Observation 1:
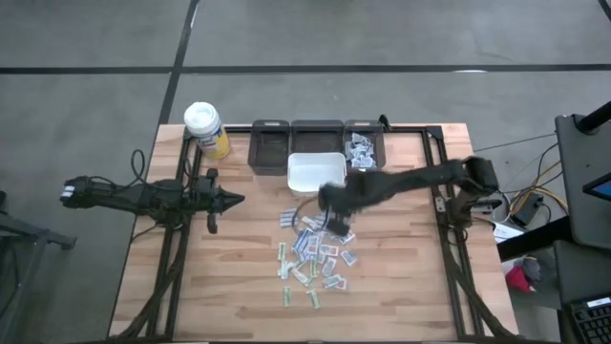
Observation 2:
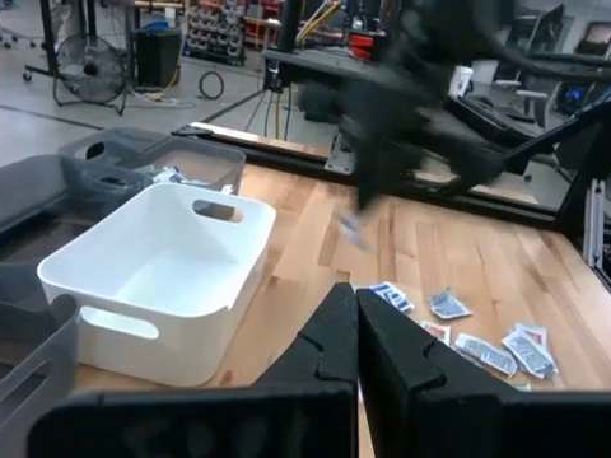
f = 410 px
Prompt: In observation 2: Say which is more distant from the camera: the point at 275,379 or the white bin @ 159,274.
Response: the white bin @ 159,274

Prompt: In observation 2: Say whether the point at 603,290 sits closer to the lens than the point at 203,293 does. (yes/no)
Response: no

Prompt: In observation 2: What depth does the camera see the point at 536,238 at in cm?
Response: about 74.5 cm

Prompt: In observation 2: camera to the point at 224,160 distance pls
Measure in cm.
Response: about 66.1 cm

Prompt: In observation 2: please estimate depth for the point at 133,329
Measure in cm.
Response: about 31.5 cm

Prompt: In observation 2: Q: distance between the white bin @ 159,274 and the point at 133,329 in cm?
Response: about 15.5 cm

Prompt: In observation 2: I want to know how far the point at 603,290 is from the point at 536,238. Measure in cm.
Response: about 15.8 cm

